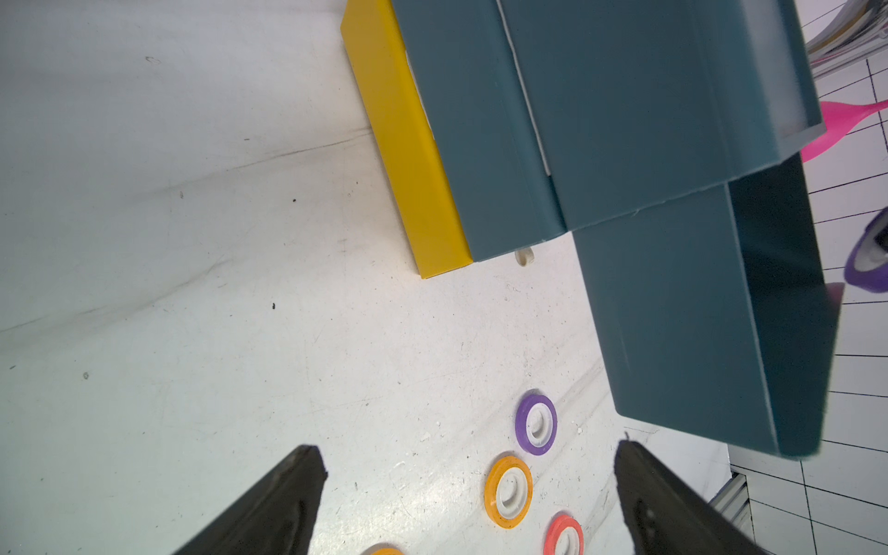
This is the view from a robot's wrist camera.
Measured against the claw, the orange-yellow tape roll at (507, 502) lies right.
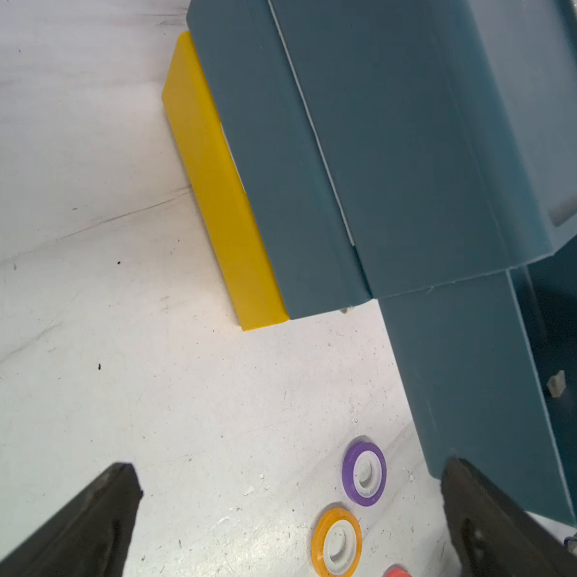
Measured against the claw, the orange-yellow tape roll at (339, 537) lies right.
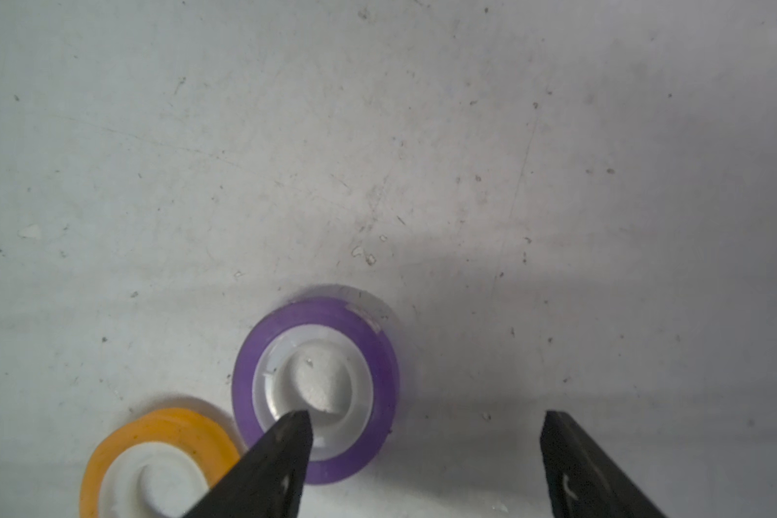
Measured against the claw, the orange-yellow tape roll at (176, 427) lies left.
